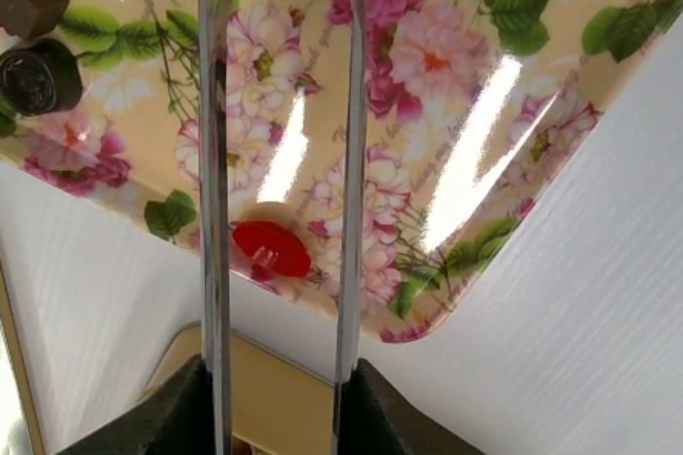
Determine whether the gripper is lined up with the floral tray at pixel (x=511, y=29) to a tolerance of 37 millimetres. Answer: no
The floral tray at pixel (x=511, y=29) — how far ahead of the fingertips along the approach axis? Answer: 11.1 centimetres
